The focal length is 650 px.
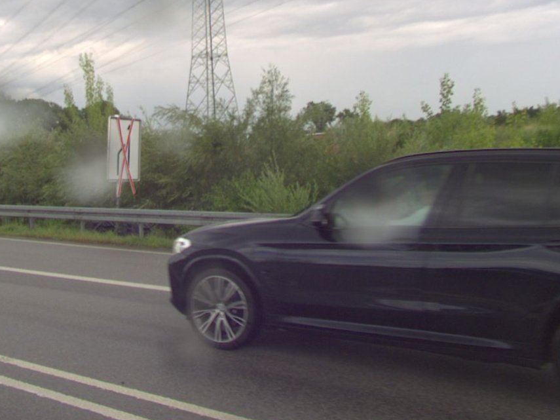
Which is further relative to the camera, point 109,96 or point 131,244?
point 109,96

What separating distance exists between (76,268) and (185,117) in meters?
7.32

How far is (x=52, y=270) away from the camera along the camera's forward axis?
10.5 metres

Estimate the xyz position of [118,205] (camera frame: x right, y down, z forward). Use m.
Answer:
(-4.51, -0.10, 17.92)

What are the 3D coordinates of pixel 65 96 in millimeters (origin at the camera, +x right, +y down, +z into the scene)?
(-7149, -3687, 20966)

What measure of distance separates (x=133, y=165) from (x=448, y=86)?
29.7 ft

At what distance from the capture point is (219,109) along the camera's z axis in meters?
17.2

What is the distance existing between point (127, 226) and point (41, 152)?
9.14 m

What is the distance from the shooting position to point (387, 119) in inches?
706

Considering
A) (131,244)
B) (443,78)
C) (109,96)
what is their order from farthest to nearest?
(109,96) > (443,78) > (131,244)

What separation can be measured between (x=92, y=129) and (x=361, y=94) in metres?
8.99

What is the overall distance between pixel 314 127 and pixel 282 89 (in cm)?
247

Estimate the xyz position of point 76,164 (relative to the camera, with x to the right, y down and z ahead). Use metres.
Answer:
(-6.34, -1.35, 19.74)

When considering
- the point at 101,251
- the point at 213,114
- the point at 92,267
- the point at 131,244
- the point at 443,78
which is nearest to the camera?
the point at 92,267

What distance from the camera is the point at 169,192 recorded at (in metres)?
17.9

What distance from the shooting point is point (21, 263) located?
11.4 metres

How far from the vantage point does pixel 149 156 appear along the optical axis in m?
18.5

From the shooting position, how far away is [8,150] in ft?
94.3

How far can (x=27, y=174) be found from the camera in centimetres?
2370

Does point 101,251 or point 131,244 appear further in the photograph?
point 131,244

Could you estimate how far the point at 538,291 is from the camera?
461cm

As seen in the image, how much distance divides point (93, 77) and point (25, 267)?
1185cm

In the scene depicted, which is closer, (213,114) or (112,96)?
(213,114)
